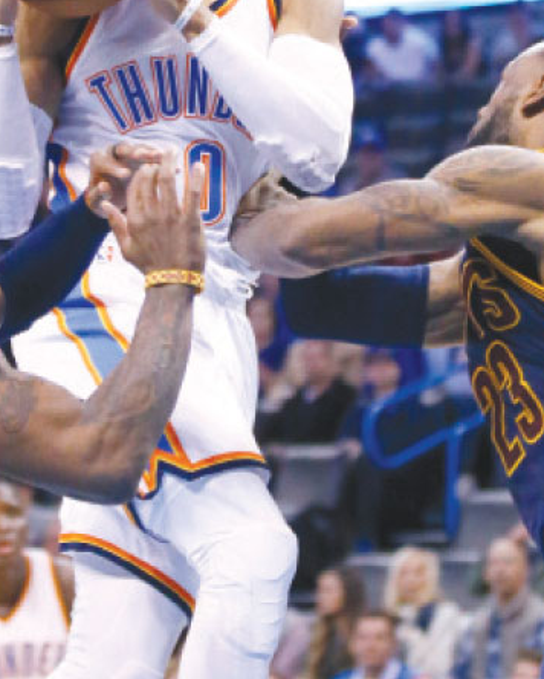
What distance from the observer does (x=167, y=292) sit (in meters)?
3.68

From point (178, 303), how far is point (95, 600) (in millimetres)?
1050

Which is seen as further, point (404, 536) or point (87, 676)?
point (404, 536)

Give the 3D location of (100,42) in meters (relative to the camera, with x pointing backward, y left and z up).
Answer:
(-4.49, 0.41, 0.71)

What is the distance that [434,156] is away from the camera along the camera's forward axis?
13.6 m

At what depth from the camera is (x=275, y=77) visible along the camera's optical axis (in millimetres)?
4233

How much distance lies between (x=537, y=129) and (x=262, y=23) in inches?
27.8

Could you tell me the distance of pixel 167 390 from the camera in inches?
142

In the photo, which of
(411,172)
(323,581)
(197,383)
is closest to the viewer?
(197,383)

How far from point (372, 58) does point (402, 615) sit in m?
6.57

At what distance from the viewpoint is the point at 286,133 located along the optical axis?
14.0 feet

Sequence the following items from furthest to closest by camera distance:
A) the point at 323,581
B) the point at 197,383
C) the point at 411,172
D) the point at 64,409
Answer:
the point at 411,172
the point at 323,581
the point at 197,383
the point at 64,409

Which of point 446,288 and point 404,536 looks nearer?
point 446,288

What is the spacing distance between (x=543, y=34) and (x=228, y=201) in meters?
10.1

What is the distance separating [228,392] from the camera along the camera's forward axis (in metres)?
4.36

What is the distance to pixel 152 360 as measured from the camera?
3618 mm

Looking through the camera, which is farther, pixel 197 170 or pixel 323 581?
pixel 323 581

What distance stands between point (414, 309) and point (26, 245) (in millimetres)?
1104

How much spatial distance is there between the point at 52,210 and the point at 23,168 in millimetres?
227

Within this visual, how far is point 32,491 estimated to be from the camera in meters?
11.1

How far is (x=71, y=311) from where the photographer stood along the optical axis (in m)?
4.52

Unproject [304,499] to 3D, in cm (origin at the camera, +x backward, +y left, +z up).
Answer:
(-1045, -18, -88)

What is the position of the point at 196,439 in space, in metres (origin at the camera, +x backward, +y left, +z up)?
(-4.24, 0.17, -0.22)
